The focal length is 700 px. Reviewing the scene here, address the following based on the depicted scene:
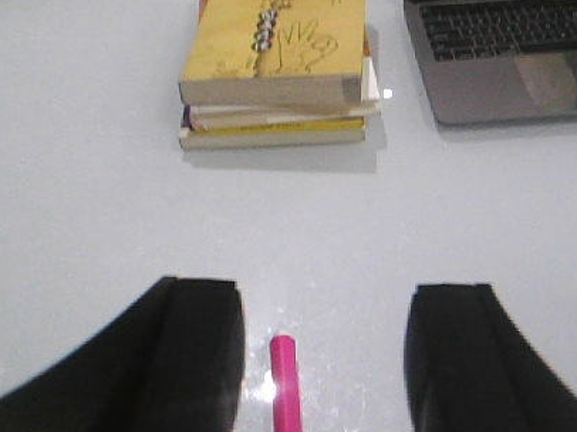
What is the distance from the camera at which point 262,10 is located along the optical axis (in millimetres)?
607

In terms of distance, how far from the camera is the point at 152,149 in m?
0.586

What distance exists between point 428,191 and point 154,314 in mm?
445

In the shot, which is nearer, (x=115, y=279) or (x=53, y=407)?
(x=53, y=407)

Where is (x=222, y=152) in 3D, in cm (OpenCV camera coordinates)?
(-5.5, -5.2, 57.7)

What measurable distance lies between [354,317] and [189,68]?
0.794 feet

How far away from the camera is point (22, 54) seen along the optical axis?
69.9 cm

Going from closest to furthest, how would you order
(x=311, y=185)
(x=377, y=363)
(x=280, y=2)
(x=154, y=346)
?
(x=154, y=346), (x=377, y=363), (x=311, y=185), (x=280, y=2)

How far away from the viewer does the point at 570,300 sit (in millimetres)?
450

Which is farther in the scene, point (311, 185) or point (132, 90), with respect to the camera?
point (132, 90)

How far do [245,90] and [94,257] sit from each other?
0.169 meters

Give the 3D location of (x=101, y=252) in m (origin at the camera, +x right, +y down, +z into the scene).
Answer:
(-0.133, 0.025, 0.512)

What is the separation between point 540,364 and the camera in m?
0.093

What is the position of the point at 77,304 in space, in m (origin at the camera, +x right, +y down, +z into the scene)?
(-0.140, 0.059, 0.482)

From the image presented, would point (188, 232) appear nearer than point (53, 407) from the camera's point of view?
No

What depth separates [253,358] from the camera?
1.451ft

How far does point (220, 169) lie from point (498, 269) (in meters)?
0.229

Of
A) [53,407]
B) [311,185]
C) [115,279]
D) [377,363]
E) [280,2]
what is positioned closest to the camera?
[53,407]

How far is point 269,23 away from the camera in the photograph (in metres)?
0.591

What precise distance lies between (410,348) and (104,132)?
53.6cm

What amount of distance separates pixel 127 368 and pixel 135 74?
609 mm

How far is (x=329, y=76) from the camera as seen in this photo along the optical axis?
530 millimetres

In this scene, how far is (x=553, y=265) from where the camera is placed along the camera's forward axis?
47.1cm
